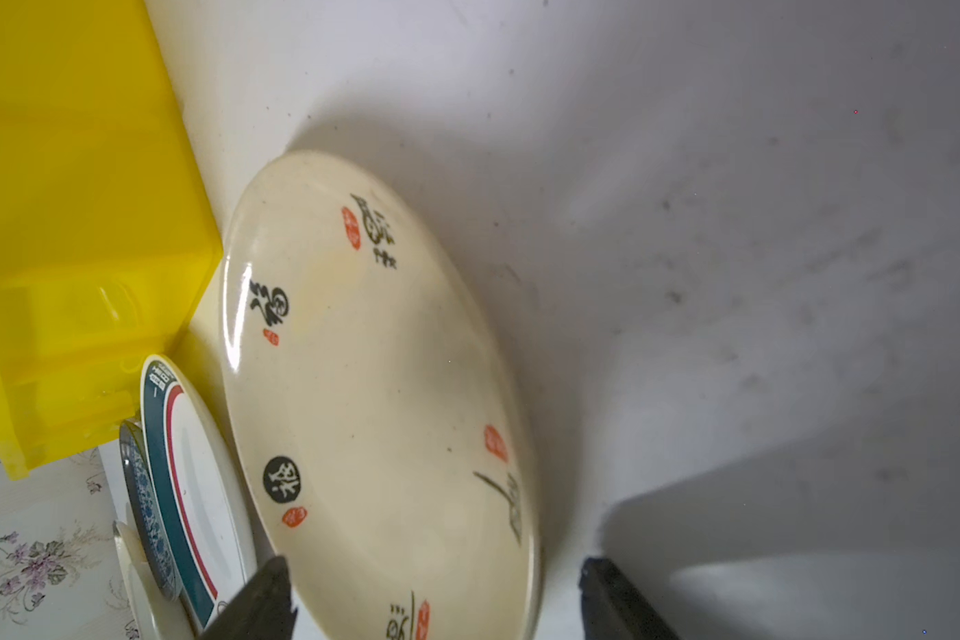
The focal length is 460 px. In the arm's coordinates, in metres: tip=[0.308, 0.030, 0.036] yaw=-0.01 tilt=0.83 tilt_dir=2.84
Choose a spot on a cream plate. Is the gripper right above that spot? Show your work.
Cream plate: at (384, 446)
Going straight down, the gripper lands at: (494, 529)
Offset right in the picture ≈ -0.043 m
Offset up in the picture ≈ 0.003 m
Picture right, in the arm's axes = (cos(yaw), sin(yaw)) = (cos(-0.01), sin(-0.01)) = (1.000, -0.010)
Picture up, in the arm's axes = (-sin(yaw), cos(yaw)) = (0.010, 1.000)
Move = offset right · picture right + offset up · picture up = -0.043 · (1.000, -0.010) + 0.003 · (0.010, 1.000) = (-0.043, 0.003) m
Target = tip + move = (0.308, 0.030) + (-0.043, 0.003) = (0.265, 0.033) m
Distance to move = √((-0.043)² + 0.003²) = 0.043 m
Lined up (within 0.02 m)? 0.043 ≥ 0.02, so no
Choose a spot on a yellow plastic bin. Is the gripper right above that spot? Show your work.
Yellow plastic bin: at (64, 243)
Going straight down, the gripper lands at: (494, 529)
Offset right in the picture ≈ -0.162 m
Offset up in the picture ≈ 0.054 m
Picture right, in the arm's axes = (cos(yaw), sin(yaw)) = (cos(-0.01), sin(-0.01)) = (1.000, -0.010)
Picture up, in the arm's axes = (-sin(yaw), cos(yaw)) = (0.010, 1.000)
Move = offset right · picture right + offset up · picture up = -0.162 · (1.000, -0.010) + 0.054 · (0.010, 1.000) = (-0.161, 0.056) m
Target = tip + move = (0.308, 0.030) + (-0.161, 0.056) = (0.147, 0.086) m
Distance to move = √((-0.161)² + 0.056²) = 0.170 m
Lined up (within 0.02 m)? 0.170 ≥ 0.02, so no
